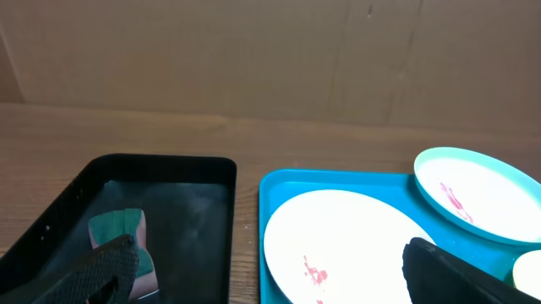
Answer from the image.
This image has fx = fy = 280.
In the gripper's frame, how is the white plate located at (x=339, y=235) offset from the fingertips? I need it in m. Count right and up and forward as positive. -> 0.079, -0.155, 0.174
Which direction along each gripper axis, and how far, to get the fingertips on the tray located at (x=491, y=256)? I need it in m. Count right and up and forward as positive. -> 0.254, -0.174, 0.159
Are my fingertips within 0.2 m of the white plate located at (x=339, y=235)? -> No.
